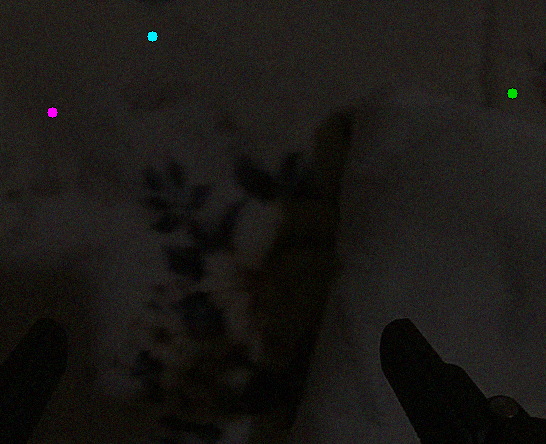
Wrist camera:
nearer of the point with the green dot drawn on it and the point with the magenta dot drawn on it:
the point with the magenta dot drawn on it
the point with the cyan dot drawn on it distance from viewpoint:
187 millimetres
